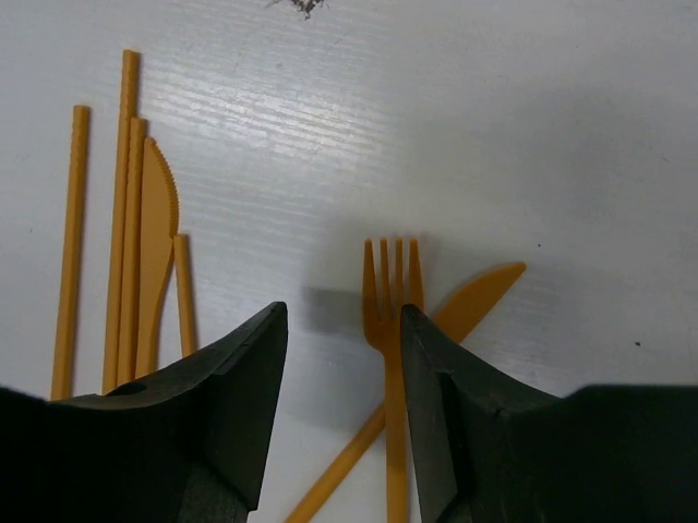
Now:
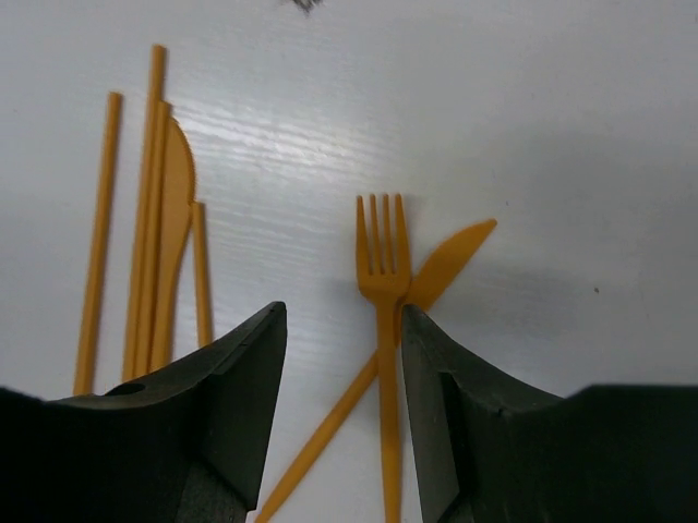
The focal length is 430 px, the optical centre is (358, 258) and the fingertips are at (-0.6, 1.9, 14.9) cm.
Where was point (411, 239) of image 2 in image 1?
[427, 280]
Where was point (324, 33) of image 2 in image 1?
[325, 37]
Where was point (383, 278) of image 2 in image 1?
[393, 324]
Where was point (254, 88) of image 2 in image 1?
[244, 100]
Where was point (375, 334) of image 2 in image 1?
[383, 384]
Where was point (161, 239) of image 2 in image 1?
[140, 274]
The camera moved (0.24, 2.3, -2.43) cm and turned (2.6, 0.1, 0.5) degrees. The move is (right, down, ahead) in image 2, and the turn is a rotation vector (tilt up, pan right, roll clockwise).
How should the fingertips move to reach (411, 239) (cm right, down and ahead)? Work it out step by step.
Same point in image 1: (427, 280)
Lens distortion: small
With the camera's turn undone = (427, 280) rotated by (-2.6, -0.1, -0.5) degrees = (427, 299)
Disparity in y = 299 − 239 = 60 px
Pixels from centre = 299 − 258 = 41 px
Depth = (focal length × move down − pixels from centre × move ahead) / disparity = (430 × 2.3 − 41 × (-2.43)) / 60 = (989 − (-99.63)) / 60 = 1088.63 / 60 = 18.1 cm
Right of the camera = (x − centre x) × depth / focal length = (411 − 358) × 18.1 / 430 = 2.2 cm
Down from the camera = (y − centre y) × depth / focal length = (239 − 258) × 18.1 / 430 = -0.8 cm
Offset = (right, down, depth) − fingertips = (2.2, -0.8, 18.1) − (-0.6, 1.9, 14.9) = (2.8, -2.7, 3.2) cm
Between the fingers? no
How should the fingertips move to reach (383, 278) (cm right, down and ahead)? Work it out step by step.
Same point in image 1: (393, 324)
Lens distortion: small
With the camera's turn undone = (393, 324) rotated by (-2.6, -0.1, -0.5) degrees = (393, 344)
Disparity in y = 344 − 278 = 66 px
Pixels from centre = 344 − 258 = 86 px
Depth = (focal length × move down − pixels from centre × move ahead) / disparity = (430 × 2.3 − 86 × (-2.43)) / 66 = (989 − (-208.98)) / 66 = 1197.98 / 66 = 18.2 cm
Right of the camera = (x − centre x) × depth / focal length = (383 − 358) × 18.2 / 430 = 1.1 cm
Down from the camera = (y − centre y) × depth / focal length = (278 − 258) × 18.2 / 430 = 0.8 cm
Offset = (right, down, depth) − fingertips = (1.1, 0.8, 18.2) − (-0.6, 1.9, 14.9) = (1.7, -1.1, 3.3) cm
Between the fingers? no
